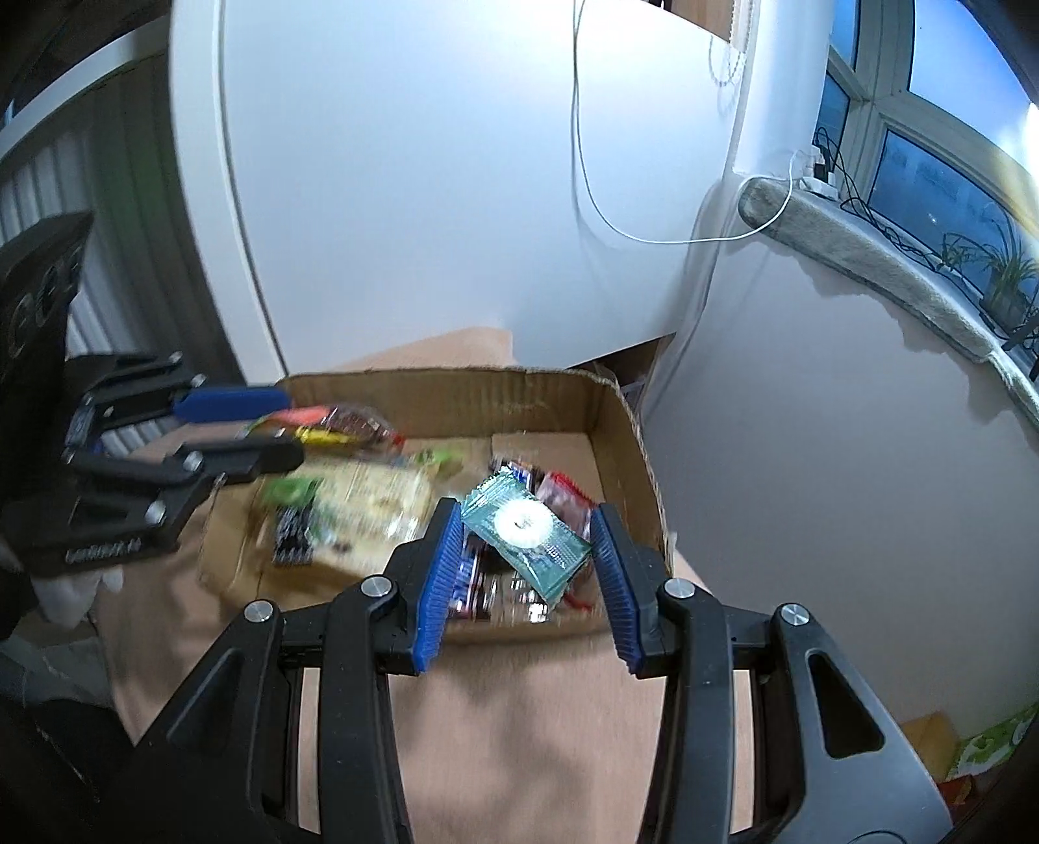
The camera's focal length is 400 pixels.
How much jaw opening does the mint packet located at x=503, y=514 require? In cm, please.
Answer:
2.1 centimeters
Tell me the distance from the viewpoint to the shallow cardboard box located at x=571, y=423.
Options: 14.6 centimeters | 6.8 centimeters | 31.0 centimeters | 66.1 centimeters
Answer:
31.0 centimeters
